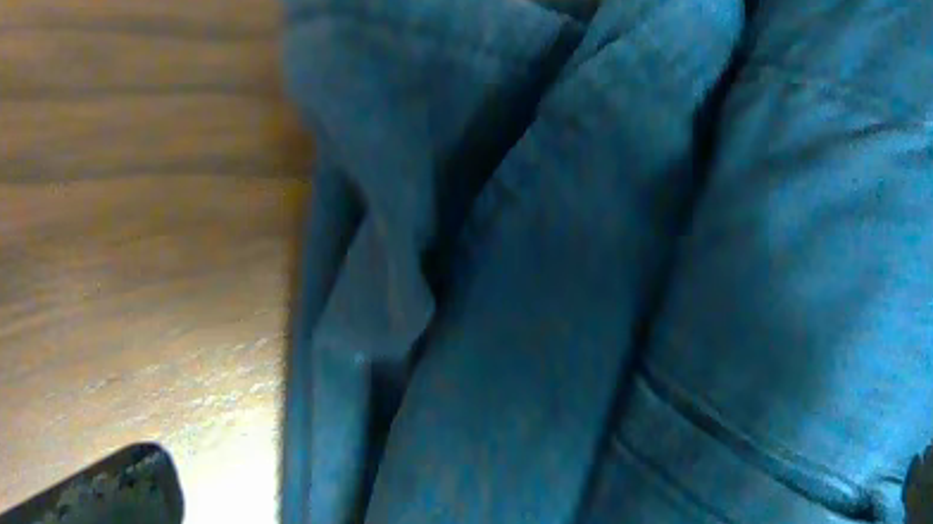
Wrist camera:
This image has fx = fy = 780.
> Is the target, the cloth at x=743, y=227, left or right of where the fingers are? Use a full sentence.
Horizontally, the cloth is offset from the gripper to the right.
> Tell me the distance between the camera and the cloth. Report lengths in meters. Use a full sentence.
From the viewpoint of this photo, the cloth is 0.138 meters away.
> Estimate the vertical offset, in the end effector's frame, from the end-effector axis to the cloth. Report lengths in meters. Use a full sentence.
The TCP, moving up or down in the tool frame to center on the cloth, needs to go 0.009 meters up.
